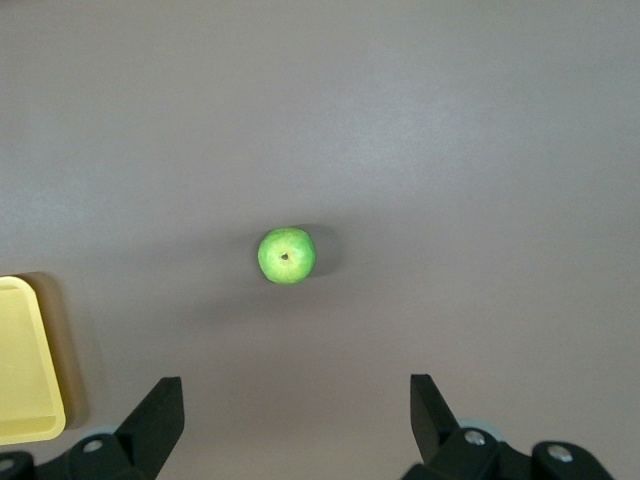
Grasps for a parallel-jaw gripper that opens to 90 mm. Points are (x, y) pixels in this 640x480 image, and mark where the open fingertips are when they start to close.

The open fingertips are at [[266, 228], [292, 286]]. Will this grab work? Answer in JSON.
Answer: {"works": true}

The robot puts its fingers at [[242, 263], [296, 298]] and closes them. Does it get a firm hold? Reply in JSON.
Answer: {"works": false, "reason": "slips"}

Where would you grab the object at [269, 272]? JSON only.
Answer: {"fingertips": [[260, 235], [314, 272]]}

